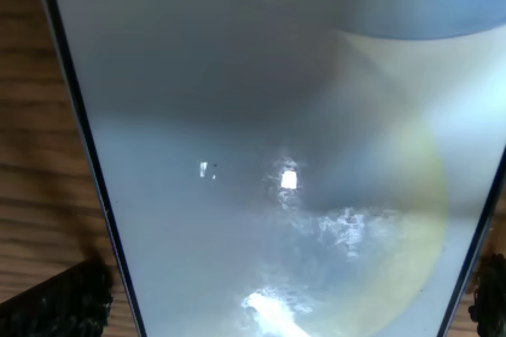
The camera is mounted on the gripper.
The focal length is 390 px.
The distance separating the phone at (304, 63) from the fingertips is 2.2 inches.
